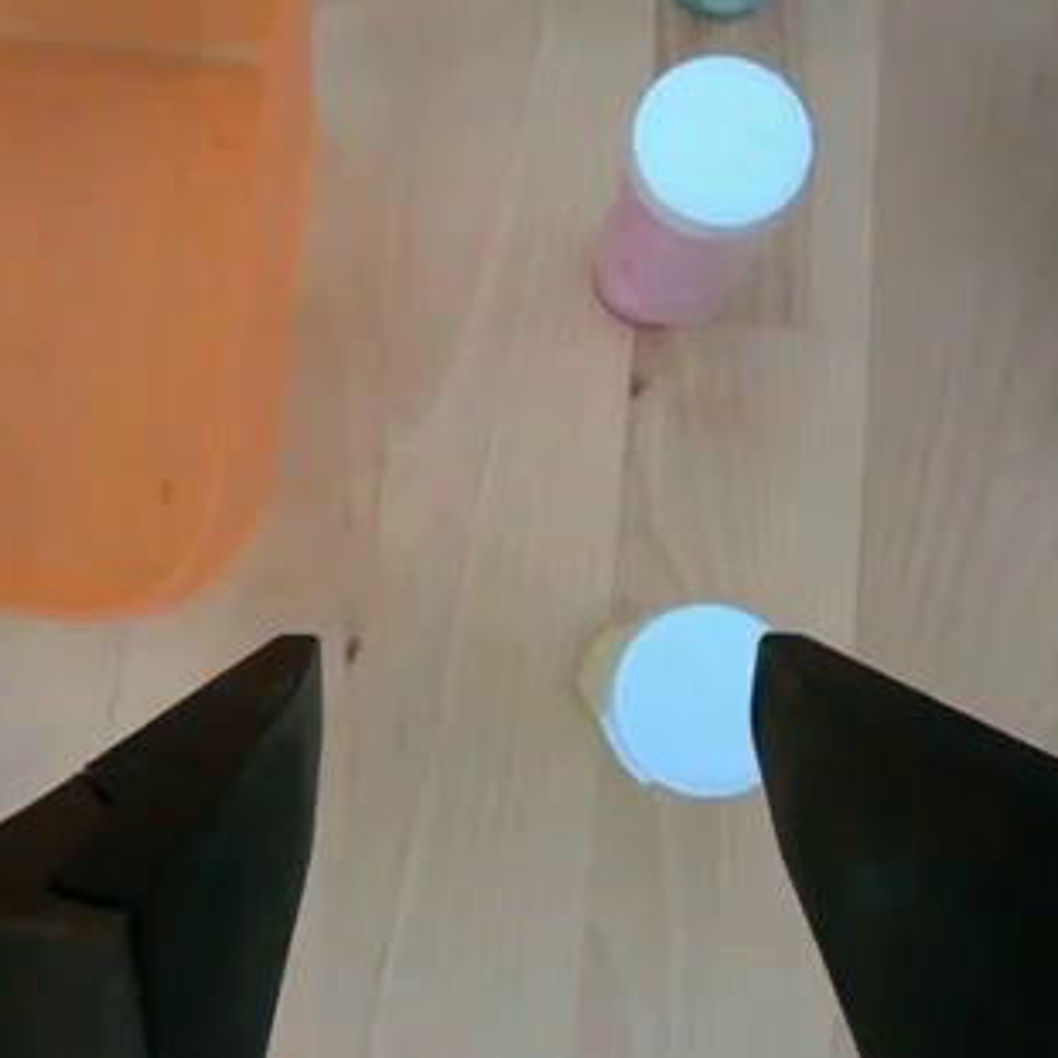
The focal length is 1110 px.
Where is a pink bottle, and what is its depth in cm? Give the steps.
Pixel: (718, 165)
Edge pixels: (626, 174), (781, 217)
Apparent size = √((781 - 626)² + (217 - 174)²) = 161 px
Real size ≈ 2.3 cm
Distance = focal length × real size / apparent size = 1110 × 2.3 / 161 = 15.9 cm
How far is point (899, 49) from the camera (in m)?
0.231
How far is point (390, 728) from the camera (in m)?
0.215
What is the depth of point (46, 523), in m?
0.220
